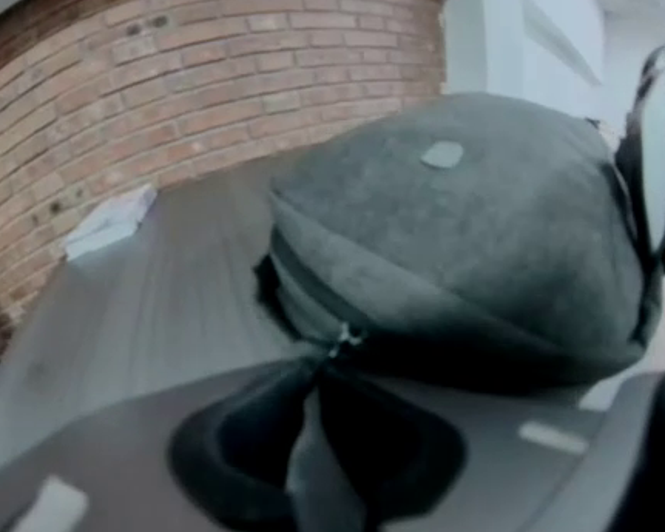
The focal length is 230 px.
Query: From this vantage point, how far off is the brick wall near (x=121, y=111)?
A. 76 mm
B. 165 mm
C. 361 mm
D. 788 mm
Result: C.
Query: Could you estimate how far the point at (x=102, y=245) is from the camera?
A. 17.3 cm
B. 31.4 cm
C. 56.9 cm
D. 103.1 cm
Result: B.
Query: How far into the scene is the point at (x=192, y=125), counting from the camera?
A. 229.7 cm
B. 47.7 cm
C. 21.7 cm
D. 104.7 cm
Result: B.
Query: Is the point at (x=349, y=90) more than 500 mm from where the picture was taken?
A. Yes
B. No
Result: A.
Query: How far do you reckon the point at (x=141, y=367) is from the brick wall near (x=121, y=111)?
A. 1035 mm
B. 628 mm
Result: B.
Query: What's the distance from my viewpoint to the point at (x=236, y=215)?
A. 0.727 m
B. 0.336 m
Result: B.
